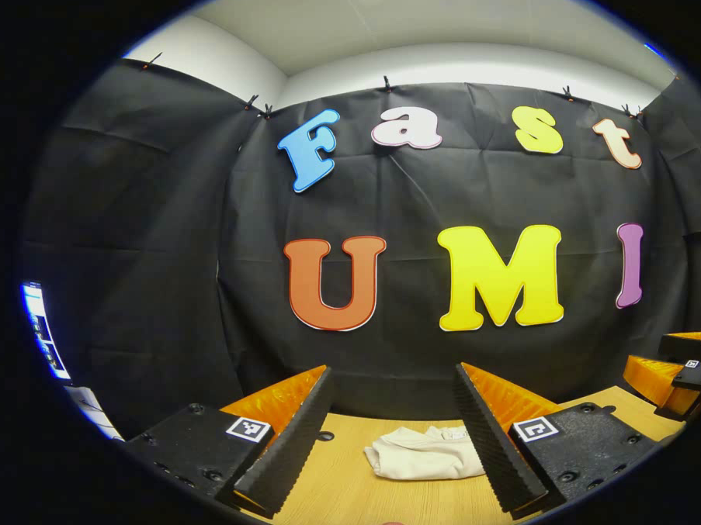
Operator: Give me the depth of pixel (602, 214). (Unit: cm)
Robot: 40.9 cm
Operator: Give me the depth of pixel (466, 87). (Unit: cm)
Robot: 62.4 cm
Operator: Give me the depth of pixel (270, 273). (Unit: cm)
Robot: 72.4 cm
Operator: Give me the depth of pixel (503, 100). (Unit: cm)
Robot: 57.7 cm
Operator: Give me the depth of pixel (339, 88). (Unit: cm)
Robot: 80.3 cm
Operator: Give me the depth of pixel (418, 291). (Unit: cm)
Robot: 58.8 cm
